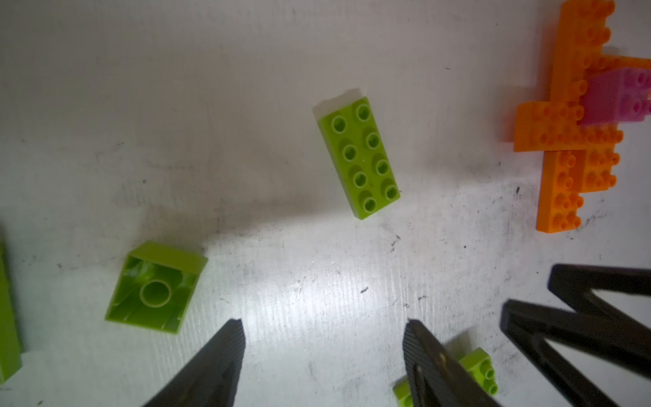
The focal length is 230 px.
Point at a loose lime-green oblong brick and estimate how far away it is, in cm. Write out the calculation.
Location: (360, 157)
Edges: (333, 164), (383, 144)
Apparent size = sqrt((383 - 333)^2 + (164 - 144)^2) = 54 px
Actual size: about 3.1 cm
Distance from the camera = focal length * actual size / apparent size = 230 * 3.1 / 54 = 13.2 cm
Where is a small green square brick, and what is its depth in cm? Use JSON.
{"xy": [156, 287], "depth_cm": 11.0}
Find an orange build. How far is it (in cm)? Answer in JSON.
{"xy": [563, 140], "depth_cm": 16.1}
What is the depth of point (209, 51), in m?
0.12
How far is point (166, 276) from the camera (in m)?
0.11
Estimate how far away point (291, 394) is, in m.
0.16
